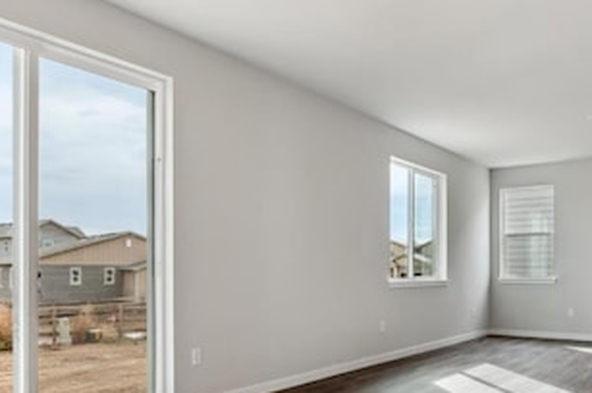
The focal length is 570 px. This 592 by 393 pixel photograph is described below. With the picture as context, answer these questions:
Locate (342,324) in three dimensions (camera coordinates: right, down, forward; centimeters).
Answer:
(47, 127, 550)

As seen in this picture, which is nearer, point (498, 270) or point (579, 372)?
point (579, 372)

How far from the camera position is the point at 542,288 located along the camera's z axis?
26.1 feet

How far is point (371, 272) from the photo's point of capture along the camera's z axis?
233 inches

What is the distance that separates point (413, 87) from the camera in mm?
5135

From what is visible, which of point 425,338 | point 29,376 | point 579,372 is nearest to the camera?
point 29,376

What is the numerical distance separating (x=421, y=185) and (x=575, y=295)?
115 inches

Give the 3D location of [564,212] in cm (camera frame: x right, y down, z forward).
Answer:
(396, 22, 788)

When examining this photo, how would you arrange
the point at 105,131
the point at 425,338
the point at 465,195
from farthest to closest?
the point at 465,195, the point at 425,338, the point at 105,131

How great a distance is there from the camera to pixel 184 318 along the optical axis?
4.09 metres

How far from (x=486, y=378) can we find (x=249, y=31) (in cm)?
355

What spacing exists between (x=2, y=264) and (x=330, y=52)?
261cm

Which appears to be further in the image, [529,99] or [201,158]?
[529,99]

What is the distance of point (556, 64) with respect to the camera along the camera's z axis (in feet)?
14.5

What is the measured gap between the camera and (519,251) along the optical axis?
27.2 ft

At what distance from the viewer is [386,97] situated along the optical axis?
546 centimetres

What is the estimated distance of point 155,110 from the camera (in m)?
4.28

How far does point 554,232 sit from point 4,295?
708 centimetres

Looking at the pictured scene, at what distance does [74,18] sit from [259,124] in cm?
154

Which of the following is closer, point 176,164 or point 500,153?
point 176,164

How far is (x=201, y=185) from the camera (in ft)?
14.2

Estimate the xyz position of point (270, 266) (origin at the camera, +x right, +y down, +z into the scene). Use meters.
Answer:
(-0.18, 0.60, 4.79)

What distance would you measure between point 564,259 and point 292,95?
5031mm
